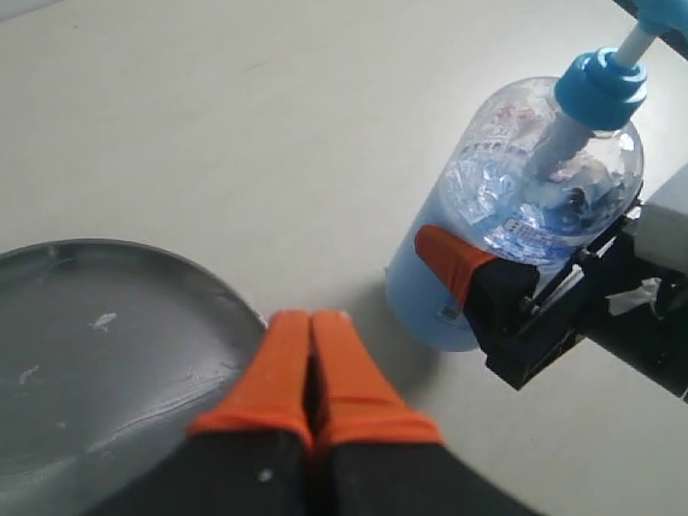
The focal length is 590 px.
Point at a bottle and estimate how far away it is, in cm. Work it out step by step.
Location: (542, 171)
Endpoints: (498, 91), (615, 220)
Size in the image = sqrt((615 - 498)**2 + (220 - 91)**2) = 174 px
True size ~ 7.7 cm
Depth = focal length * true size / size in the image = 590 * 7.7 / 174 = 26.1 cm
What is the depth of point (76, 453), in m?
0.337
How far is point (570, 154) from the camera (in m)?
0.254
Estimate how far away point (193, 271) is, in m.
0.400
